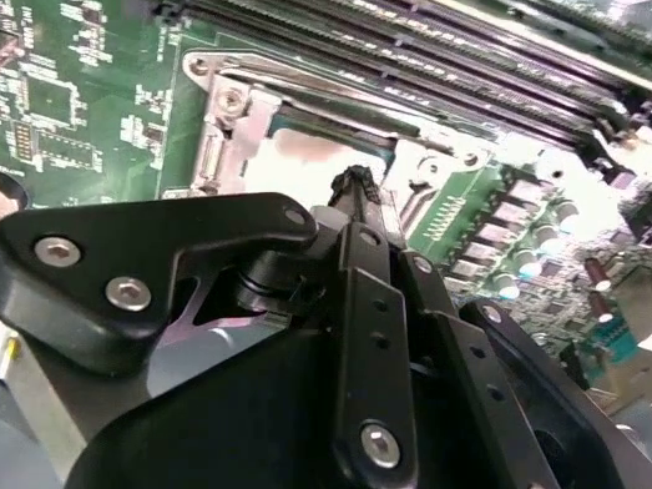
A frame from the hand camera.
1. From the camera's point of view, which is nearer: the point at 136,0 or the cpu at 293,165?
Going with the point at 136,0.
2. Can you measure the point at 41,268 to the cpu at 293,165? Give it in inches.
The distance is about 4.1 in.
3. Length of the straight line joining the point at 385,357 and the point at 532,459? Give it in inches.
About 1.0 in.
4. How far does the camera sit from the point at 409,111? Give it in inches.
Somewhere near 6.2 in.
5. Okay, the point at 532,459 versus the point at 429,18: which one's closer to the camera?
The closer one is the point at 532,459.
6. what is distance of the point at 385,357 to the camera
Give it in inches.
3.2 in or so.
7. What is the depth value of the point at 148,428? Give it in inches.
Around 2.4 in.
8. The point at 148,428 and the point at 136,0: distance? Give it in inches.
Straight line: 4.2 in.
